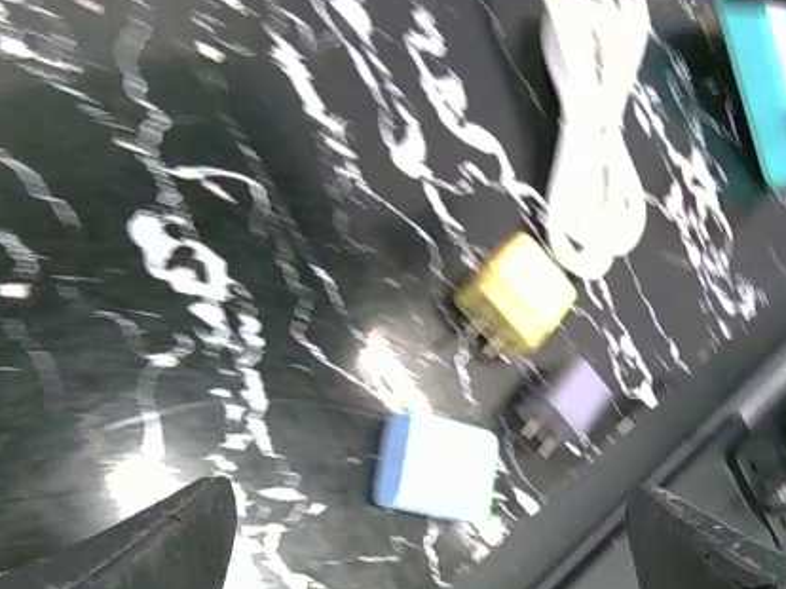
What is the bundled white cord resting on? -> The white cord is on a black surface with white marble-like veins.
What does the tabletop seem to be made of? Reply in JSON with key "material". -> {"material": "polished black marble or a marble-look material"}
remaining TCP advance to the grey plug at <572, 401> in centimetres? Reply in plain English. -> 14.9 centimetres more.
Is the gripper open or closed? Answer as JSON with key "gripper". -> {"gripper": "open"}
